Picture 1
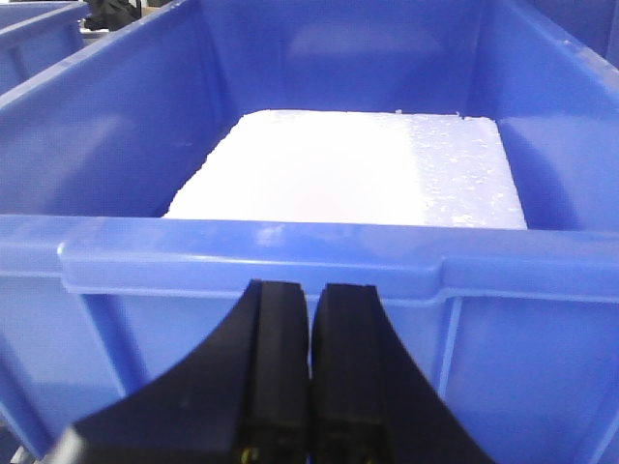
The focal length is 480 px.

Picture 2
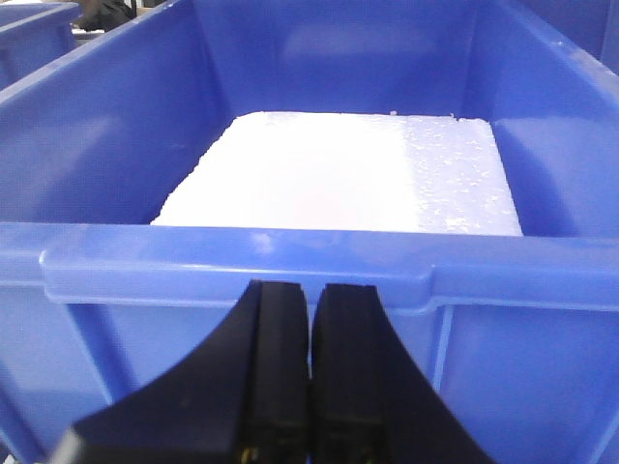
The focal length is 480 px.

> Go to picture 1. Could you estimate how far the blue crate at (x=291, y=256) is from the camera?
13 cm
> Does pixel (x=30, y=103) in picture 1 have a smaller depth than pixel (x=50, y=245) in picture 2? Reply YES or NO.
NO
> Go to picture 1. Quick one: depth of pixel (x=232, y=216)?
33 cm
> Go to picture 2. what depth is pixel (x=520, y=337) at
16 cm
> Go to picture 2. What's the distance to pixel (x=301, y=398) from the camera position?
8 cm
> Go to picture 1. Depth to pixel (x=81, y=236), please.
15 cm
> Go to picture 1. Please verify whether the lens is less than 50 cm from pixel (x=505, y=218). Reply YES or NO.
YES
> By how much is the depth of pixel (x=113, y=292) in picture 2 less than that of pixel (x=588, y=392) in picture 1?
5 cm
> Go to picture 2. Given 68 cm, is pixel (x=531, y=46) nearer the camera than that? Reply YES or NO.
YES
